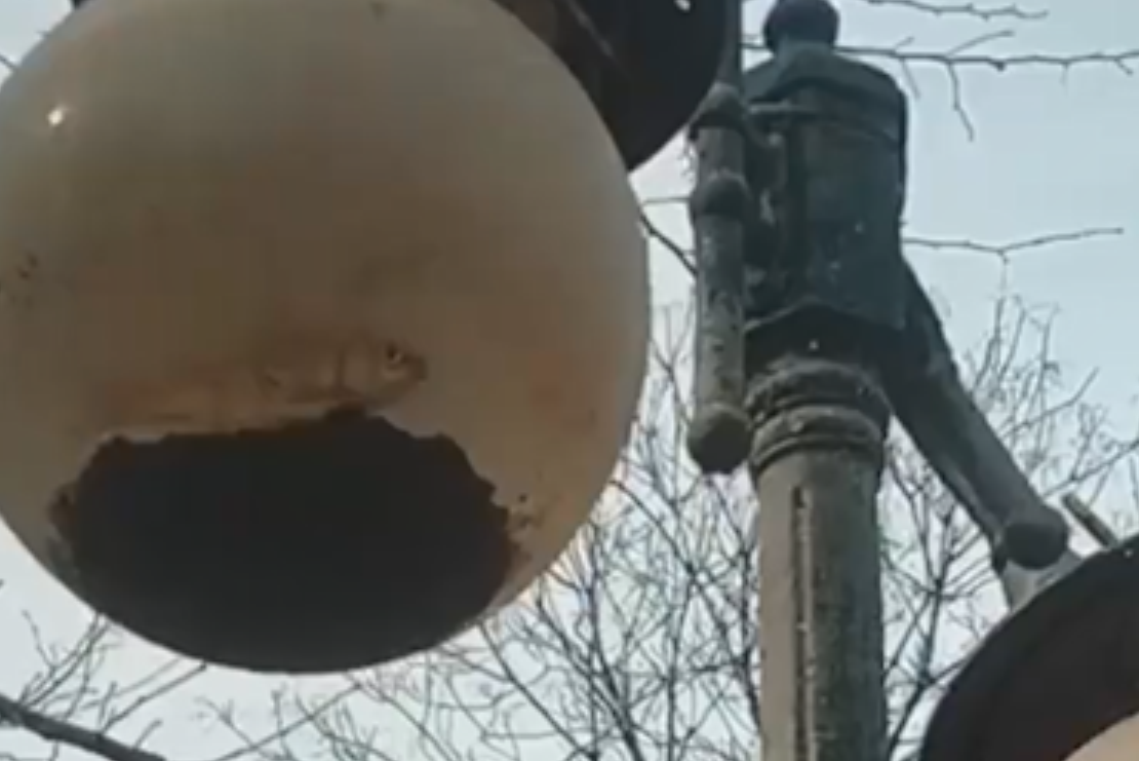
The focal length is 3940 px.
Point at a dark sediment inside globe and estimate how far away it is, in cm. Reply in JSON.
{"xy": [284, 540], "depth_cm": 189.6}
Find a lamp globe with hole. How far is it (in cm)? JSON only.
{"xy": [324, 198], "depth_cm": 182.9}
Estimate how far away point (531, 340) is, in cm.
186.6
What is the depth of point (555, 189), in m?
1.887
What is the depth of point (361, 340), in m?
1.834
